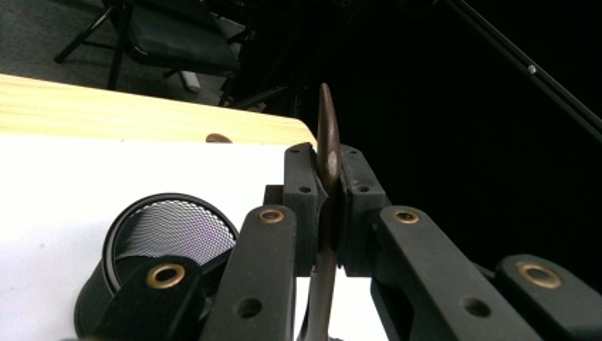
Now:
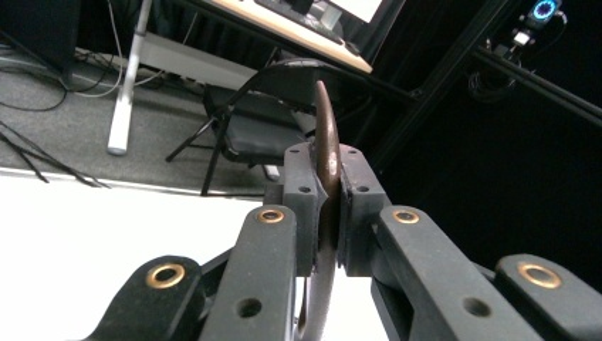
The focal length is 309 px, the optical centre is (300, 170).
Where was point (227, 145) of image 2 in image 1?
[133, 43]
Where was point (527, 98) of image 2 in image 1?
[446, 18]
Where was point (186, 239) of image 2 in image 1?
[73, 132]
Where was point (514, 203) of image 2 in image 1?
[422, 120]
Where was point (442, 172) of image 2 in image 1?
[363, 90]
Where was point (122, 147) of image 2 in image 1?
out of view
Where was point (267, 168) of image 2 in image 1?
[185, 77]
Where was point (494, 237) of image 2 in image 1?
[402, 151]
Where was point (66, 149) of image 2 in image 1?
out of view
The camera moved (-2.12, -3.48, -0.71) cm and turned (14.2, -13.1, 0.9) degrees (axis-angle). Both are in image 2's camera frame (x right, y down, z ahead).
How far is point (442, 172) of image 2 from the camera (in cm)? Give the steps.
Match in image 1: (363, 90)
Lens distortion: small
With the camera's turn undone = (363, 90) rotated by (-14.2, 13.1, -0.9) degrees = (438, 164)
Shift in y = 164 - 172 = -8 px, too small to triangulate
Estimated depth ≈ 126.1 cm
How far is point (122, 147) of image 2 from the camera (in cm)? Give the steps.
Match in image 1: out of view, so can't triangulate
Estimated depth ≈ 127.4 cm
